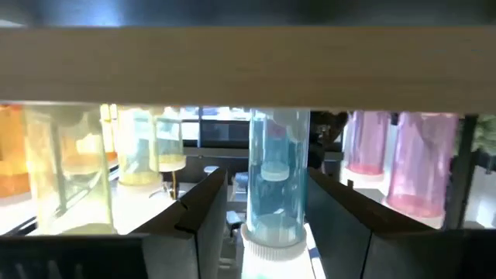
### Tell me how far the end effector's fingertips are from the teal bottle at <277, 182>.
0.010 metres

